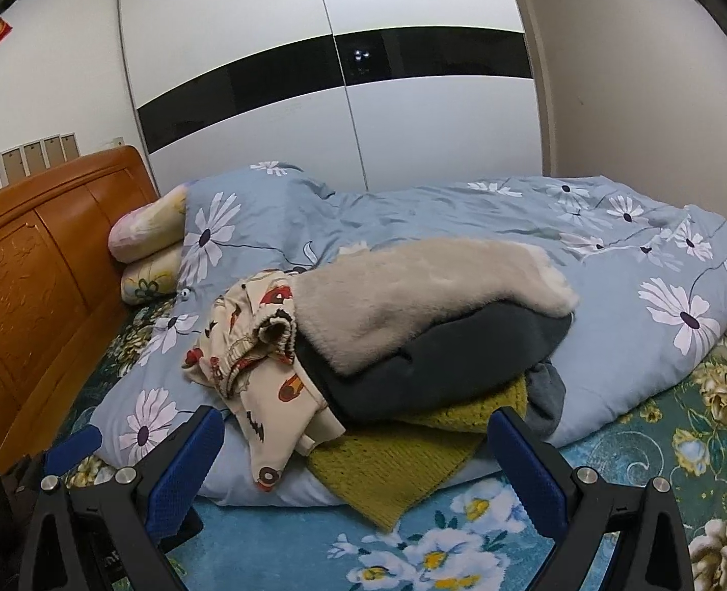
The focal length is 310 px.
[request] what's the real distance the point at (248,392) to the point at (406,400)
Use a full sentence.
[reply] The point at (406,400) lies at a distance from the point at (248,392) of about 16.0cm.
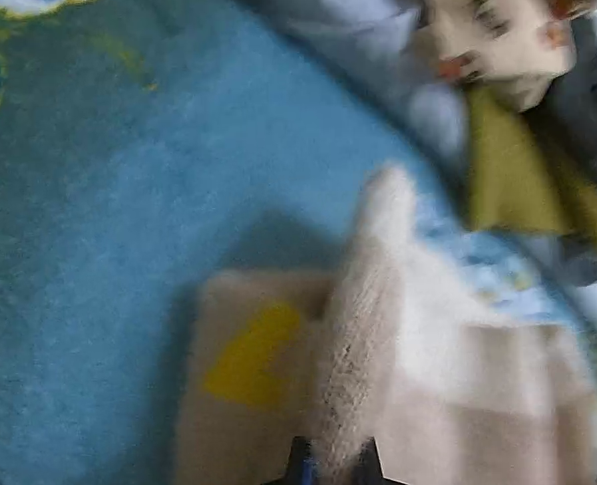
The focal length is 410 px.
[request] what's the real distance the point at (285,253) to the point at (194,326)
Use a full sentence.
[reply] The point at (194,326) lies at a distance from the point at (285,253) of about 6.2cm.
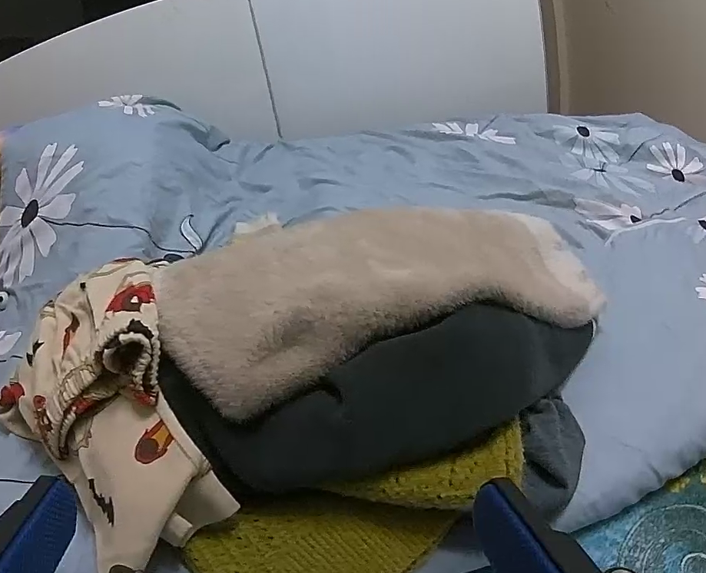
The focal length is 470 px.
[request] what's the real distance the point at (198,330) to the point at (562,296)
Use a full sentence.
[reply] The point at (562,296) lies at a distance from the point at (198,330) of about 29.7cm.
